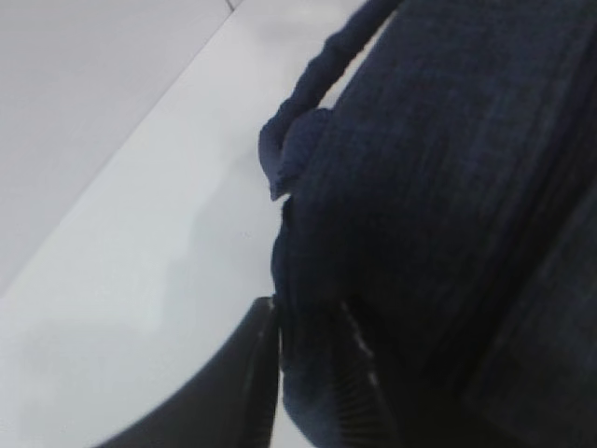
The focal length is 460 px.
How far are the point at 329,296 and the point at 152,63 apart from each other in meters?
0.408

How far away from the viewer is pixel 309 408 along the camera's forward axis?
0.371 ft

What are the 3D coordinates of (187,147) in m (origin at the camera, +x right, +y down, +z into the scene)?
(-0.100, -0.055, 0.414)

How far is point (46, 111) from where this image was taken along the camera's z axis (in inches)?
15.31

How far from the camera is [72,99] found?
15.89 inches

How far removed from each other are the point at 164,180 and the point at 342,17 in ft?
0.734

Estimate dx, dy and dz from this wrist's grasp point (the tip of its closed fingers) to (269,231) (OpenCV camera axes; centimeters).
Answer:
(-2.4, -1.8, 21.8)

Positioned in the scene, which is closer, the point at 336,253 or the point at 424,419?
the point at 424,419

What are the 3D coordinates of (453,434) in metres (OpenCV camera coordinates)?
(0.021, 0.031, 0.063)

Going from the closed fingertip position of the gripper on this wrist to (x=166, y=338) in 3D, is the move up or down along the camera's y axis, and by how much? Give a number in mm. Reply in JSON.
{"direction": "down", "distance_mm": 54}

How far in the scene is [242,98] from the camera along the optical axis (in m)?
0.423

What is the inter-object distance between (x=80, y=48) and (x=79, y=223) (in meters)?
0.151

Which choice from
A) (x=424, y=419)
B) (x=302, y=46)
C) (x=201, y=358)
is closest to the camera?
(x=424, y=419)

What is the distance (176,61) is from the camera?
1.550ft

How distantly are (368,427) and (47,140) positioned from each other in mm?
408

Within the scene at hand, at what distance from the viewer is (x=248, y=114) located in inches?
16.10

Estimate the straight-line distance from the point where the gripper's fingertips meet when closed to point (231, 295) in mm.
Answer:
207

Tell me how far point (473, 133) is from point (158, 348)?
27.8 centimetres

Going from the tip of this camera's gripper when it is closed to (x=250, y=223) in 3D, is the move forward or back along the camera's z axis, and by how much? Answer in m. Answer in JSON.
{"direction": "forward", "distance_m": 0.227}

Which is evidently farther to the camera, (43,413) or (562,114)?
(43,413)

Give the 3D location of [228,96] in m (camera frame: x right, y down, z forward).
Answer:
(-0.066, -0.105, 0.431)

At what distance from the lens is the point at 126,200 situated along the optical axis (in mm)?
406

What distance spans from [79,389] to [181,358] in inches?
3.20

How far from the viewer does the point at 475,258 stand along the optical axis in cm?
10.1

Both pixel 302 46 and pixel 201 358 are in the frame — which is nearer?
pixel 201 358

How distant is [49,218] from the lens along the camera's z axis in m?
0.422

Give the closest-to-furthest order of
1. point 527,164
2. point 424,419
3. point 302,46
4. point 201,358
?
point 424,419
point 527,164
point 201,358
point 302,46
